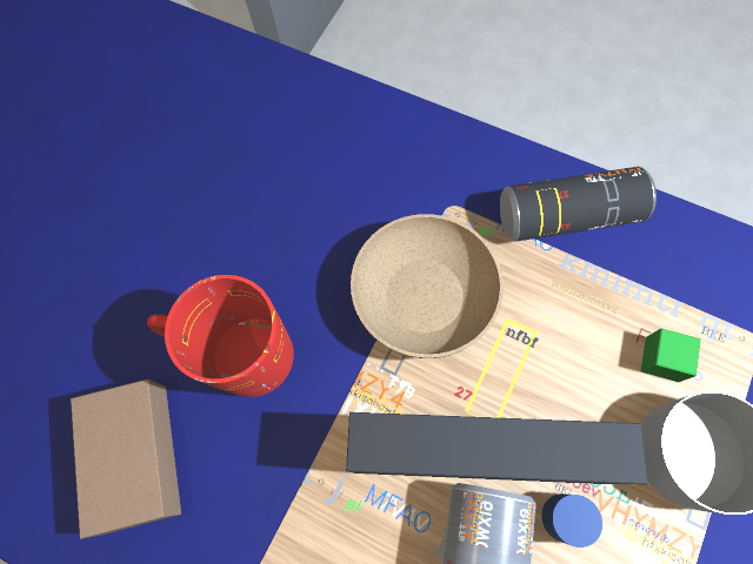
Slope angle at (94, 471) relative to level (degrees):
0°
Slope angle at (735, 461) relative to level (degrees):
0°
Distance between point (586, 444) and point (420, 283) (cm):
20.9 cm
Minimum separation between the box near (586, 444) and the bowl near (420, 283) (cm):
5.4 cm
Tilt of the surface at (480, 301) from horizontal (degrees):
43°
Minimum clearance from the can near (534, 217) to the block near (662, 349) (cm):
10.5 cm
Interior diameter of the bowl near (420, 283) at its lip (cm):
12.9 cm
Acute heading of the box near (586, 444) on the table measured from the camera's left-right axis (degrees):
2°
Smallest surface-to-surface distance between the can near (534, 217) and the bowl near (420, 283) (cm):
3.0 cm
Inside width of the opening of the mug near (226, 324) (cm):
7.9 cm
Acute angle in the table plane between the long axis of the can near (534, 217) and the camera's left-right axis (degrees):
9°
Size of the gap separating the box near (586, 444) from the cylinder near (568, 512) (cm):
0.9 cm
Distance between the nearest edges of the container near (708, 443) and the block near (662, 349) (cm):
1.6 cm
